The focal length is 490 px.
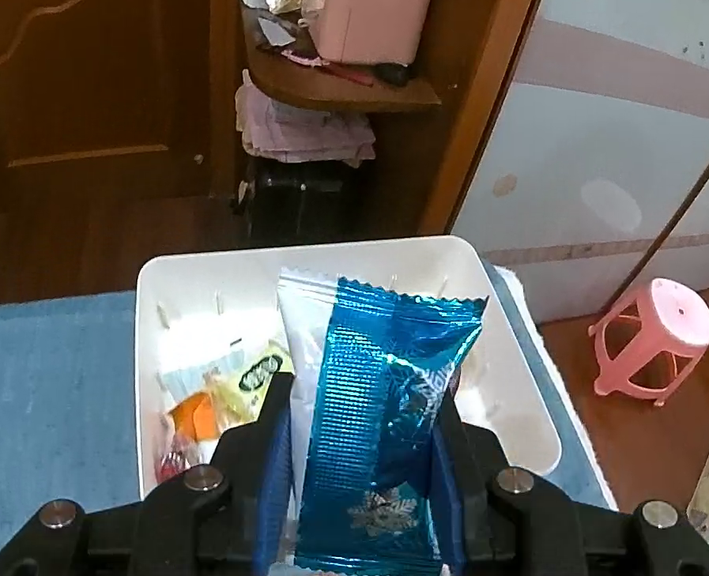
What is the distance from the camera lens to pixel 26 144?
3.787 ft

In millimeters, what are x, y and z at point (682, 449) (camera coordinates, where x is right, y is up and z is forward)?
(1017, -514, 1202)

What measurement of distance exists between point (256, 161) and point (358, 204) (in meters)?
0.265

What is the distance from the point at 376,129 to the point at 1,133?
109.2cm

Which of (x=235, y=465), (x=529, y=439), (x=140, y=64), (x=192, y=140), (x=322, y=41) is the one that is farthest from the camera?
(x=192, y=140)

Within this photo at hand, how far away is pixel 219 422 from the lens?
37.2 centimetres

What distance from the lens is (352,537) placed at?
0.334 ft

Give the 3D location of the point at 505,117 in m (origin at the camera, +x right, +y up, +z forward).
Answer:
(0.248, 0.276, 0.733)

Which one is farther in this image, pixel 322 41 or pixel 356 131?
pixel 356 131

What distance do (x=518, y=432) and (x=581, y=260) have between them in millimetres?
909

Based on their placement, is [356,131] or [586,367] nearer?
[356,131]

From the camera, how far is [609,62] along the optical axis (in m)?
0.675

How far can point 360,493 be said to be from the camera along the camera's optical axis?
10.1 cm

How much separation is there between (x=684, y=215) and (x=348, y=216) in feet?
3.118

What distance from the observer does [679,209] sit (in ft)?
3.621

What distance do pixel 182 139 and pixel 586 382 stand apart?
1.393 meters

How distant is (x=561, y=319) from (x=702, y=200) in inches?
22.82

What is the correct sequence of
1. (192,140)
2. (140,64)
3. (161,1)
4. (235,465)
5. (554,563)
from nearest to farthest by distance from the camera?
1. (554,563)
2. (235,465)
3. (161,1)
4. (140,64)
5. (192,140)

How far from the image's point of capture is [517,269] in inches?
44.17

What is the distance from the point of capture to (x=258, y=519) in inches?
2.84

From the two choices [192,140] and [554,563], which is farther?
[192,140]

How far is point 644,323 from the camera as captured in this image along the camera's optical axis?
1.133 m

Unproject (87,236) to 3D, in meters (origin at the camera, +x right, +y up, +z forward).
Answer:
(-0.816, 0.150, 1.322)
